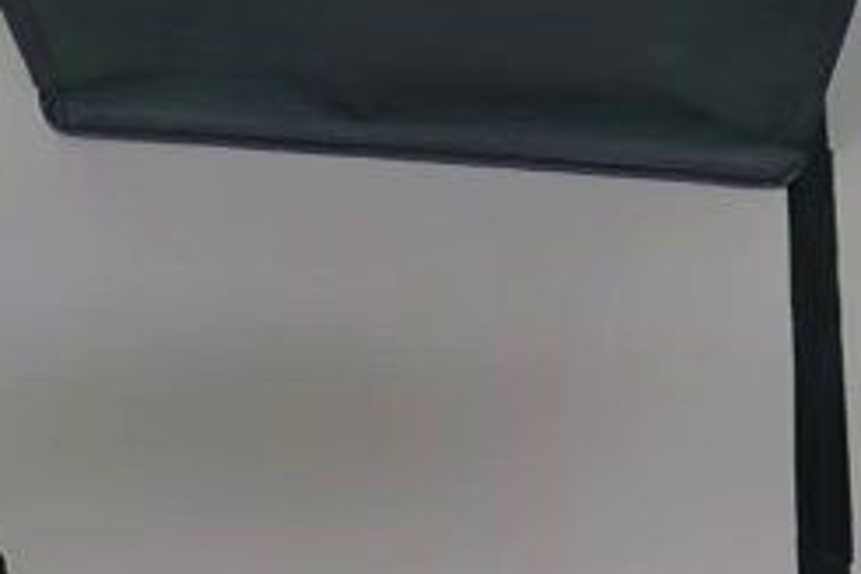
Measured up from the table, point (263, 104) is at 1.6cm.
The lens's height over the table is 43.3cm.
